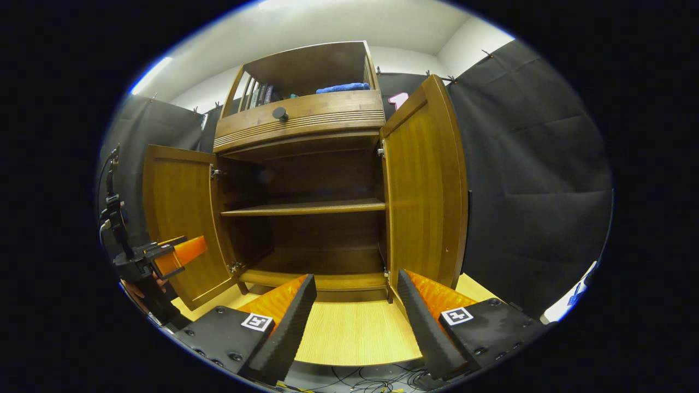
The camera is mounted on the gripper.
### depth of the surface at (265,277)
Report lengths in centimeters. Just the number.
53.5

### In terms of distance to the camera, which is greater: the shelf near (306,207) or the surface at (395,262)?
shelf near (306,207)

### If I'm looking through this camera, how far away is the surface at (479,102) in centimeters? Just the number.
71.1

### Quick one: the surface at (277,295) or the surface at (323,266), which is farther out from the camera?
surface at (323,266)

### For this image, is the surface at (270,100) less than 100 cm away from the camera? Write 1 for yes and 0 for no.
1

